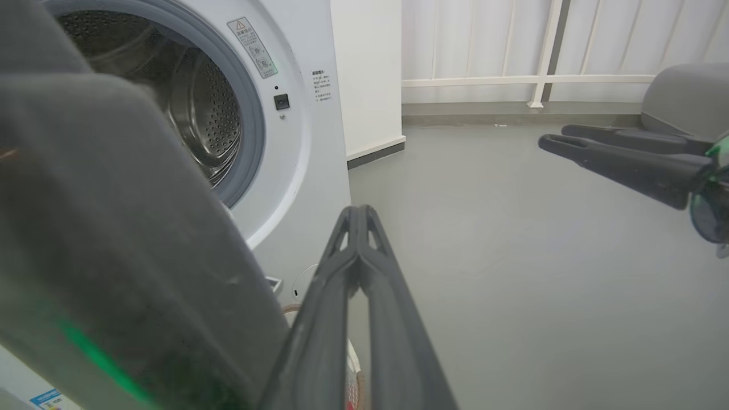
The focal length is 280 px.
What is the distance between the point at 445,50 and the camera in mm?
1536

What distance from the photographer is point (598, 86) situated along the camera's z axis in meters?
1.393

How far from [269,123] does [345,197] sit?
0.683 ft

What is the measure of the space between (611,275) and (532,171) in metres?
0.542

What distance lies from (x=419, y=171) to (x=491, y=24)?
2.984 ft

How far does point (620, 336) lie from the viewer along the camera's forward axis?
0.547 metres

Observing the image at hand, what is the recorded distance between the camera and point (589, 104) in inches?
56.98

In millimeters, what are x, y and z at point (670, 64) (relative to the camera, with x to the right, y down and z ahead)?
(1475, -638, 1238)

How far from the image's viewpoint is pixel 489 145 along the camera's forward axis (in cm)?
136.0

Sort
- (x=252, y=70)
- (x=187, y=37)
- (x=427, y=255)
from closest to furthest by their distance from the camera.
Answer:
(x=187, y=37) < (x=252, y=70) < (x=427, y=255)

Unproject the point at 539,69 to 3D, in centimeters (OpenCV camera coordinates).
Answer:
(91.0, -66.0, 140.9)

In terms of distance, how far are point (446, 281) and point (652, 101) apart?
55.32 inches

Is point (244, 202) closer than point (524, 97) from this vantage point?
Yes

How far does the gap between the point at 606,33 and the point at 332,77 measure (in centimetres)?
155.7

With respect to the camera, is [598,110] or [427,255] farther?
[598,110]

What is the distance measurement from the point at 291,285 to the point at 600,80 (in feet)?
5.652

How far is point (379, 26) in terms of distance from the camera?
108.6 cm

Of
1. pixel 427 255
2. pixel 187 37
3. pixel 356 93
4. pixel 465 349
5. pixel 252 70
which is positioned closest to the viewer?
pixel 187 37

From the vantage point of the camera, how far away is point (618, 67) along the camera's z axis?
1314mm

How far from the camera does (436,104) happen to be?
1800 millimetres

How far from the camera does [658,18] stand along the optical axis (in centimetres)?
116.0

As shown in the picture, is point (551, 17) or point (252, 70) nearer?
point (252, 70)

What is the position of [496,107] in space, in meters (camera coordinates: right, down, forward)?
(0.776, -0.517, 1.609)
